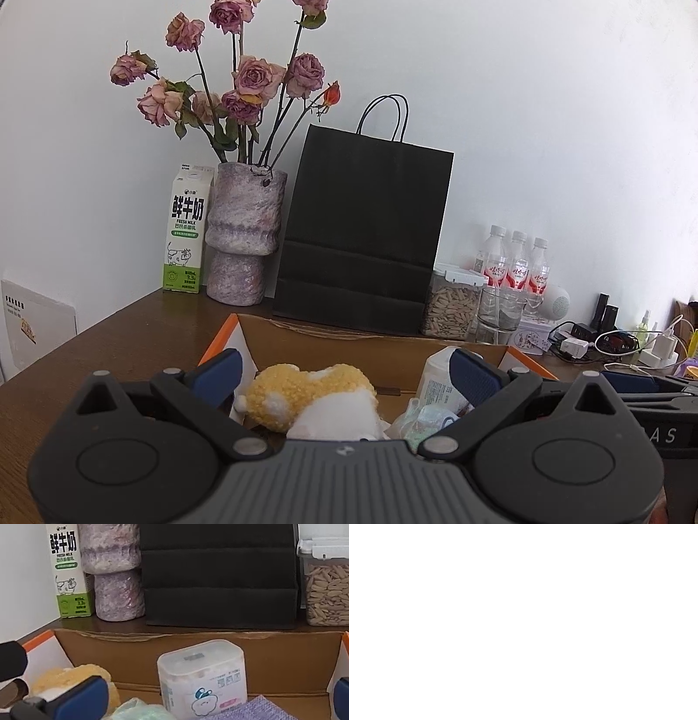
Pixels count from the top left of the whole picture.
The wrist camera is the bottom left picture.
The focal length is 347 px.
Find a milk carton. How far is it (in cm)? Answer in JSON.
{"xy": [66, 564], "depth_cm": 62.9}
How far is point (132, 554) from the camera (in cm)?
58.4
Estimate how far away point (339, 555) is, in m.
0.47
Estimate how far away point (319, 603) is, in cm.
50.5
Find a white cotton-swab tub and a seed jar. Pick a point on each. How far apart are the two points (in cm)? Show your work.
White cotton-swab tub: at (203, 678), depth ≈ 24.1 cm
Seed jar: at (336, 587), depth ≈ 48.9 cm
Offset across the image ≈ 19.4 cm
Depth offset = 48.9 - 24.1 = 24.8 cm
Distance = √(offset across the image² + depth offset²) = √(19.4² + 24.8²) = 31.5 cm
